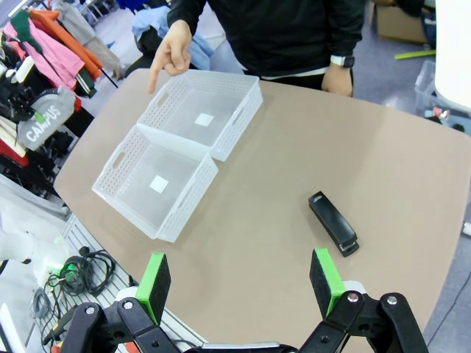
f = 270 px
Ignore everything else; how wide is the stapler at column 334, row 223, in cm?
3 centimeters
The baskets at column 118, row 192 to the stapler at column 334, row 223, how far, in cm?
57 centimeters
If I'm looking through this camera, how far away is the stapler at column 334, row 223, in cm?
40 centimeters
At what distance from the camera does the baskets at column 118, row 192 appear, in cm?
70 centimeters
